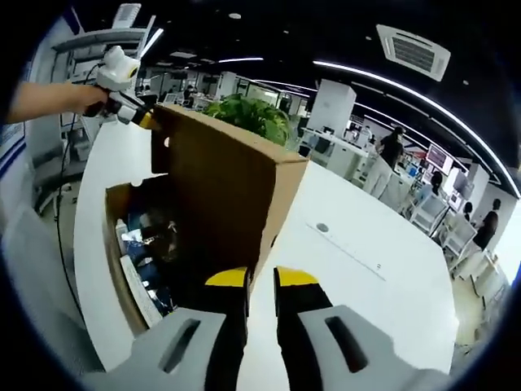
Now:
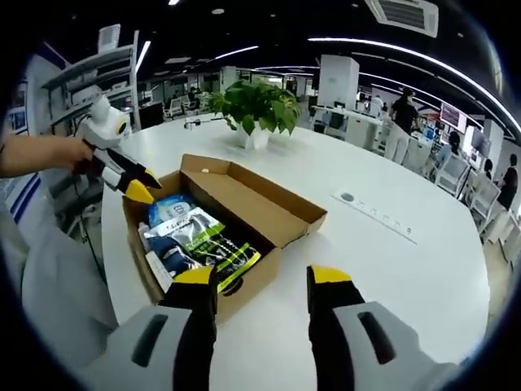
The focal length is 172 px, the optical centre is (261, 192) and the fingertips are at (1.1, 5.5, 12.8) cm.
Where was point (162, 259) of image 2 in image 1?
[136, 266]
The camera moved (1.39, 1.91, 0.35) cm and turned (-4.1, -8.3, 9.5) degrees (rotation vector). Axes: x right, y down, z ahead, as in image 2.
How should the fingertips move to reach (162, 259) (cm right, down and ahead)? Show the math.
Same point in image 1: (136, 266)
Lens distortion: too large to triangulate
Depth by eye ≈ 19.7 cm
Right of the camera ≈ -13.8 cm
Down from the camera ≈ 9.3 cm
Offset = (right, down, depth) − fingertips = (-13.8, 9.3, 19.7) − (1.1, 5.5, 12.8) = (-14.9, 3.8, 6.9) cm
Between the fingers? no
